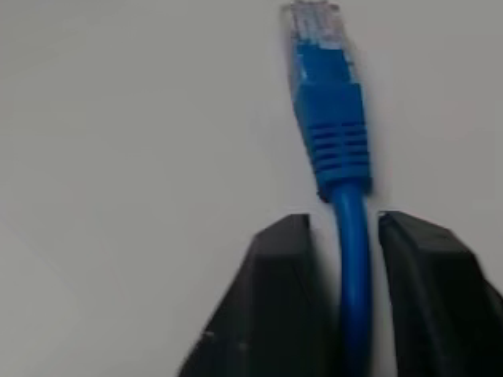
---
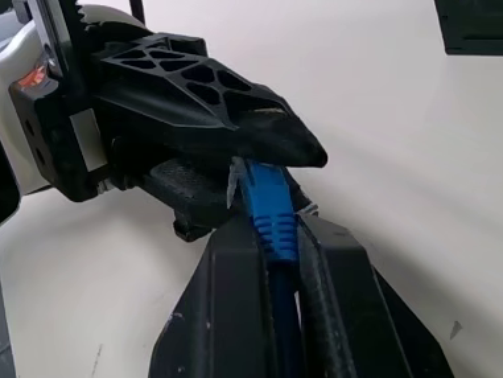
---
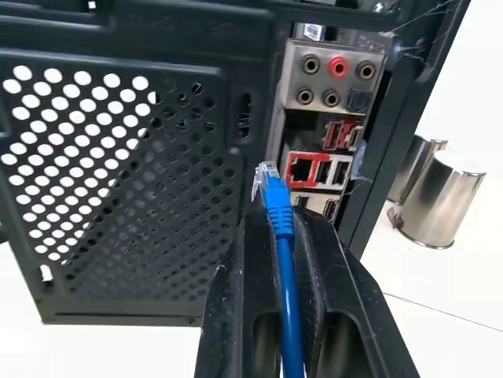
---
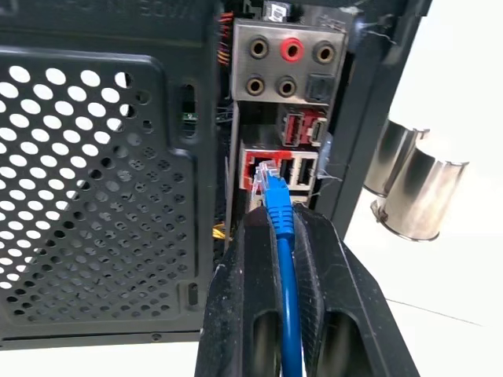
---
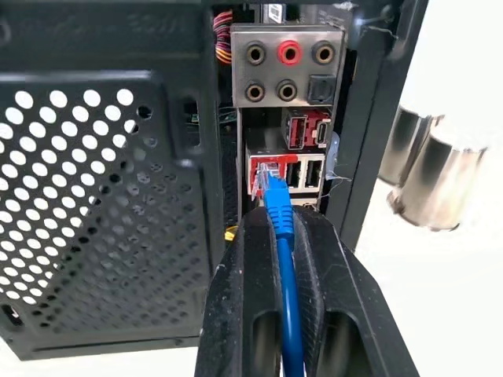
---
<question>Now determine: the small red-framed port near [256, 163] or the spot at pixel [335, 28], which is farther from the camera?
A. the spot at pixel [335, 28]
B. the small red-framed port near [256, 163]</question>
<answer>B</answer>
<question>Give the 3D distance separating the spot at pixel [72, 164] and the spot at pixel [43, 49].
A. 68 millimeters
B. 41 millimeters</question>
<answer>B</answer>
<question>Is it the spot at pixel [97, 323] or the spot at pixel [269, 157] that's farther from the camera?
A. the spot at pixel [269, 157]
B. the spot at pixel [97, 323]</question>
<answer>B</answer>
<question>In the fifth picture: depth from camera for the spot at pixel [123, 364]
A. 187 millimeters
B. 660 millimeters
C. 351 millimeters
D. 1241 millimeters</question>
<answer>A</answer>
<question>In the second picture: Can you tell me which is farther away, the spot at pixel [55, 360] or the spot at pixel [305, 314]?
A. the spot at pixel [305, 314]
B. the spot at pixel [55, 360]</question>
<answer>B</answer>
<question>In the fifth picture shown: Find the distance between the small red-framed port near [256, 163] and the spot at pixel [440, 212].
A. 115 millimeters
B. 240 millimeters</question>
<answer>B</answer>
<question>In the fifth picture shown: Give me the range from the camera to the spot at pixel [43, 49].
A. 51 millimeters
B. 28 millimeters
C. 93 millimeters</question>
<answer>C</answer>
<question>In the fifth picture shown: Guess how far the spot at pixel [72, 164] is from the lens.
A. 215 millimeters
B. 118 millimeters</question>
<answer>B</answer>
